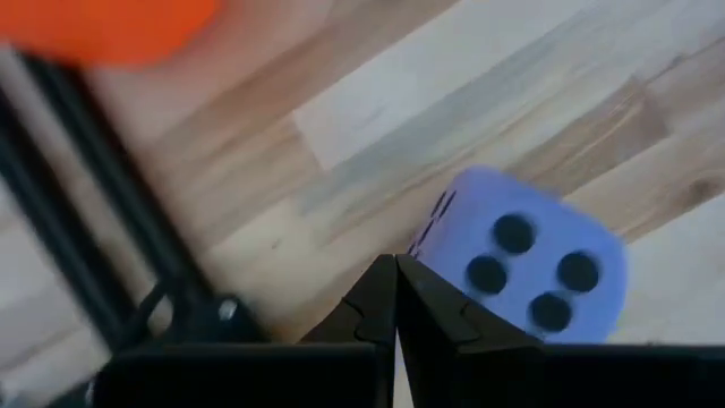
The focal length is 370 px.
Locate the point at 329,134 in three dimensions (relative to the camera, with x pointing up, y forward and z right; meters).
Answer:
(0.046, 0.229, -0.022)

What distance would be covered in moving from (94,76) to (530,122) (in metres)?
0.283

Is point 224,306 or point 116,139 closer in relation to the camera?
point 224,306

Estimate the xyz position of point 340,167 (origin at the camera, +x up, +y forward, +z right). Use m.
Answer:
(0.025, 0.230, -0.015)

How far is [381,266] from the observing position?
0.312ft

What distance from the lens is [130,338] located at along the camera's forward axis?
0.223 metres

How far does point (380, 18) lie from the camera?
22.1cm

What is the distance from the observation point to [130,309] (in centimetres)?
23.5

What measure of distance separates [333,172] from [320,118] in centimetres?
3.5

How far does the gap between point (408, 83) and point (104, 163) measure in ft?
0.646

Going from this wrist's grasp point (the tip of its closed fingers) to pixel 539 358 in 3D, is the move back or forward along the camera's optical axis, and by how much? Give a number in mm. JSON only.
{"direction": "back", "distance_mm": 74}

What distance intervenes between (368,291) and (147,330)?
8.50 inches

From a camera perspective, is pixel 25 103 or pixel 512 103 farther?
pixel 25 103

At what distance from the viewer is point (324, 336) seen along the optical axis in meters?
0.061

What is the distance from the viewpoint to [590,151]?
0.214 m

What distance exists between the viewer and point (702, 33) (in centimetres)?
20.4

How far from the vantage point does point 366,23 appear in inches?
8.76

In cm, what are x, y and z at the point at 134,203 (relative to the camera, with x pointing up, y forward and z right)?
(0.3, 23.0, -14.6)

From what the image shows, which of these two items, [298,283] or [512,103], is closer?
[512,103]

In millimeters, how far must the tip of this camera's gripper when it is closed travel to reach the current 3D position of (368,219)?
122

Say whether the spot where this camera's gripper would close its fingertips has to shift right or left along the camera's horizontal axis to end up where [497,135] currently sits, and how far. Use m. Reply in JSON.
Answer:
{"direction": "right", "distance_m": 0.069}

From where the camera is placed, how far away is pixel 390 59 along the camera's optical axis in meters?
0.222

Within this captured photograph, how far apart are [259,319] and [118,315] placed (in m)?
0.088

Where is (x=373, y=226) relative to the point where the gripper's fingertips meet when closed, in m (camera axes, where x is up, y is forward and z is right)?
(0.008, 0.121, -0.005)

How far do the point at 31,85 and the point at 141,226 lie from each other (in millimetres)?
123
